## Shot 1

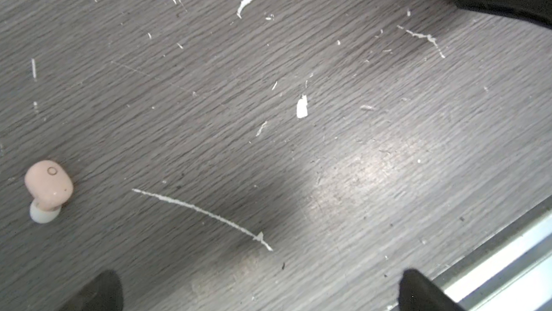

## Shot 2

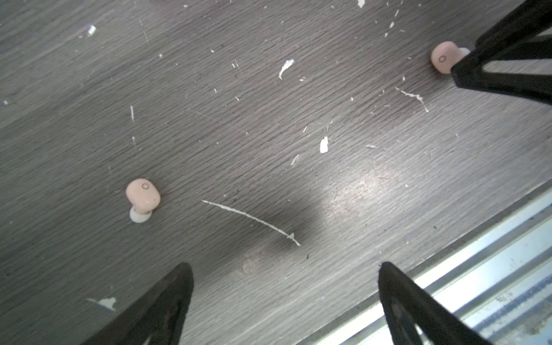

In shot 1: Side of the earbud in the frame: left.
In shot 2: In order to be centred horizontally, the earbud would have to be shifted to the right.
